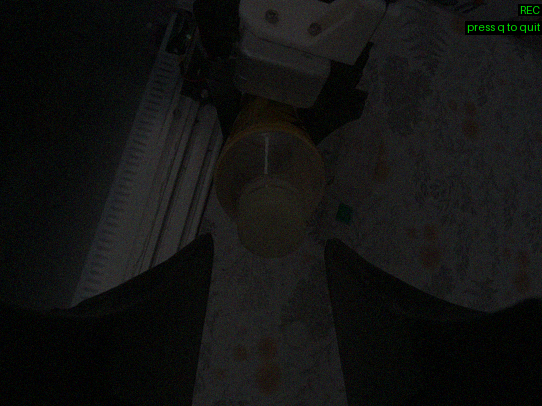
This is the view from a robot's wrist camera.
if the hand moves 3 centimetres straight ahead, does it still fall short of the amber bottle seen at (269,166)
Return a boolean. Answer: true
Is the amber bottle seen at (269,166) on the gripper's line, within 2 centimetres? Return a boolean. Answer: true
